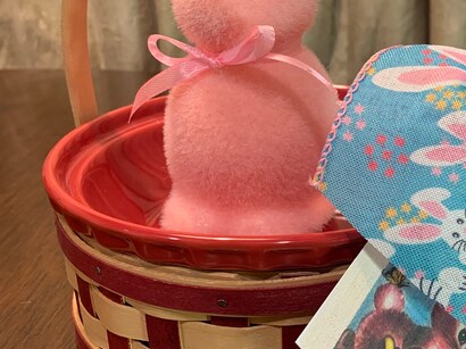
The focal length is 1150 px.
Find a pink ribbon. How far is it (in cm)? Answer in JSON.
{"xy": [208, 60], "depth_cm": 43.9}
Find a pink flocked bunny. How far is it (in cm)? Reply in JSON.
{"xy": [254, 101], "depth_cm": 43.5}
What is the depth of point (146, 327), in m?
0.405
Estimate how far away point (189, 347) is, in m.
0.399
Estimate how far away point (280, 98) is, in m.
0.438
